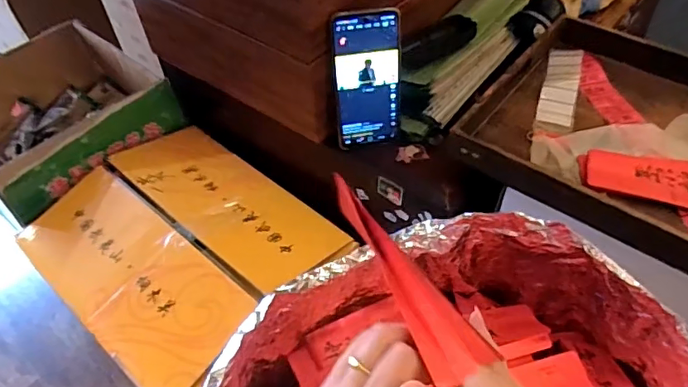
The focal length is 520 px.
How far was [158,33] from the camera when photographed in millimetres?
785

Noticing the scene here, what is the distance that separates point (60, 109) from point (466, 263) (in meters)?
0.830

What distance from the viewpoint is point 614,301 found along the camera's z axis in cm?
44.8

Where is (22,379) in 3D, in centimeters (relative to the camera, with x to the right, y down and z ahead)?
(-55.9, 32.4, 93.4)

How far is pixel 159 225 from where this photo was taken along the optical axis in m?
0.687

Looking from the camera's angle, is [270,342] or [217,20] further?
[217,20]

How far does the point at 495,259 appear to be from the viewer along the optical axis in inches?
20.85

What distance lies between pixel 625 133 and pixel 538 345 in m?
0.294

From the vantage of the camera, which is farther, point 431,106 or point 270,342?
point 431,106

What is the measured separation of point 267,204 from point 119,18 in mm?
716

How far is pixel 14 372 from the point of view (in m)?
0.942

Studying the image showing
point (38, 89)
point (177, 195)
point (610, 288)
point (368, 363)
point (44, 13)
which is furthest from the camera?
point (44, 13)

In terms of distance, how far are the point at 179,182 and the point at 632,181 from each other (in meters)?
0.586

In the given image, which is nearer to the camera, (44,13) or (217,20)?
(217,20)

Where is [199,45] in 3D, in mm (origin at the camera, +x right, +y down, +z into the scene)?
(-198, -203, 733)

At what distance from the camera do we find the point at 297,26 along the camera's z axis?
0.545 m

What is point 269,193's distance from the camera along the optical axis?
2.449 feet

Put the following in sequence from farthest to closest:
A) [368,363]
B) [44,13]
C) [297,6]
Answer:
1. [44,13]
2. [297,6]
3. [368,363]

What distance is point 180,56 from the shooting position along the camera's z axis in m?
0.787

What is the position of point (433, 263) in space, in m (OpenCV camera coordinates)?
(0.090, 0.070, 0.518)

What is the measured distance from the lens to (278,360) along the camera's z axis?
496 millimetres

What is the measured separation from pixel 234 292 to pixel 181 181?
0.229 m

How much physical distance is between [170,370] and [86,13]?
121.2 cm
